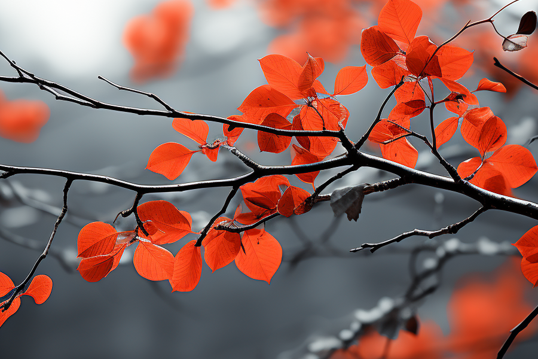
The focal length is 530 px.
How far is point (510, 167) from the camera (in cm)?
51.3
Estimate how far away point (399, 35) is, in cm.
47.5
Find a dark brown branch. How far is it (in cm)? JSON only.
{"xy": [422, 233], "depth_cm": 45.2}
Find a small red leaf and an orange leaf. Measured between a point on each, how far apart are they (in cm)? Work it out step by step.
Small red leaf: pixel (170, 159), depth ≈ 49.2 cm
Orange leaf: pixel (265, 103), depth ≈ 49.0 cm
Offset across the image ≈ 10.3 cm
Depth offset = 49.2 - 49.0 = 0.2 cm
Straight-line distance = √(offset across the image² + depth offset²) = √(10.3² + 0.2²) = 10.3 cm
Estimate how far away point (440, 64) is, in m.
0.479
